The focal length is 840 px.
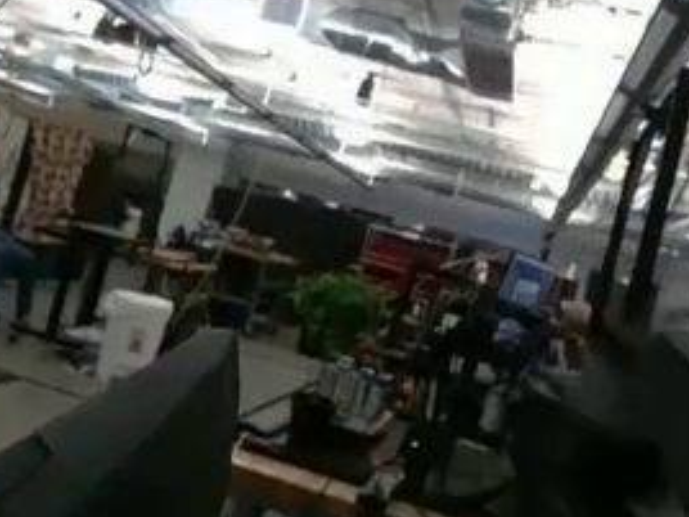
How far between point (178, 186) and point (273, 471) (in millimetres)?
4138

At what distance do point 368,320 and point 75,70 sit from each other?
422.8 cm

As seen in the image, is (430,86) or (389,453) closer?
(389,453)

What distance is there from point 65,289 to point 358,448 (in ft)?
12.653

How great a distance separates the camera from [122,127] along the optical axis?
18.411ft

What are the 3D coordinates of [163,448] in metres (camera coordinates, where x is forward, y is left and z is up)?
(0.078, 0.017, -0.017)

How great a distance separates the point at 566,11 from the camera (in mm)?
4434

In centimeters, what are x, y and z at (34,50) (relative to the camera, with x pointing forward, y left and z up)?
(554.6, 205.0, 138.5)

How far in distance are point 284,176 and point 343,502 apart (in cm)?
415.9

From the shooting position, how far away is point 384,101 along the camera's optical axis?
563.8cm

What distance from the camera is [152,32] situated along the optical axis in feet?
17.946

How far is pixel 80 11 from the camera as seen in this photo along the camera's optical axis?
5555 mm

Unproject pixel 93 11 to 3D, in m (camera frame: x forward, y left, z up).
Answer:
(5.566, 1.671, 1.653)

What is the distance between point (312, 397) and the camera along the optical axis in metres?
2.189

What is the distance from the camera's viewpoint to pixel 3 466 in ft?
0.226

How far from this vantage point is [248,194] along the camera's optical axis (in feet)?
18.478

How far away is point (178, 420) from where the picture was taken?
0.081 metres

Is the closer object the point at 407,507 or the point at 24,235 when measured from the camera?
the point at 407,507

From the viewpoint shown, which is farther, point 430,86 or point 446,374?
point 430,86

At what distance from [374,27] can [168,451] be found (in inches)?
211.33

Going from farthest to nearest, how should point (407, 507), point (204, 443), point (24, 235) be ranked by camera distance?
point (24, 235) > point (407, 507) > point (204, 443)

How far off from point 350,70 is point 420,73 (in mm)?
473

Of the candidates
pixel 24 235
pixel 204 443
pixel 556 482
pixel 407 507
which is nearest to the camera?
pixel 204 443
